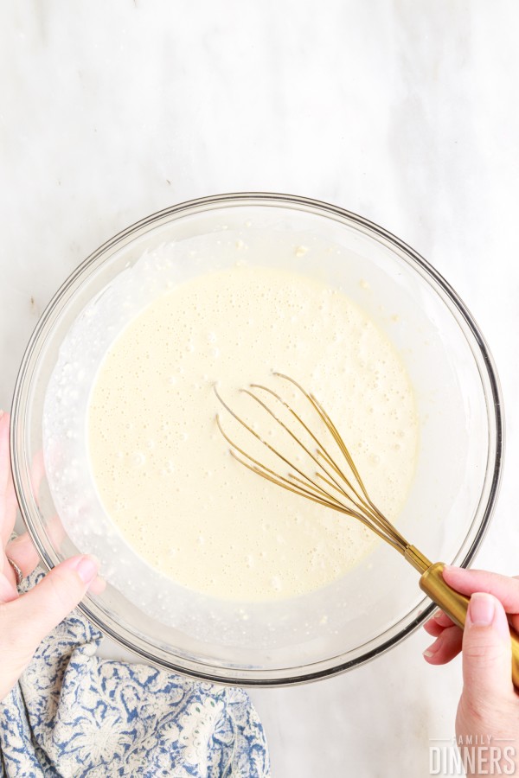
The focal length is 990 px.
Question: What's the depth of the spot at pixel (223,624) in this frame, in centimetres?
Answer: 52.7 centimetres.

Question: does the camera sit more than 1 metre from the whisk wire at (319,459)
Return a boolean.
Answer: False

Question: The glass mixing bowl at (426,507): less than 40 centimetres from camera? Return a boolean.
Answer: False

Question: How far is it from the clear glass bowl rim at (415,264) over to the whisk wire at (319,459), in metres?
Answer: 0.114 metres.

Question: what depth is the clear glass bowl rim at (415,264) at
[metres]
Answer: 0.509 metres.

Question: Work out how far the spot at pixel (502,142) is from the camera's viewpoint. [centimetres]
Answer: 54.0 centimetres.

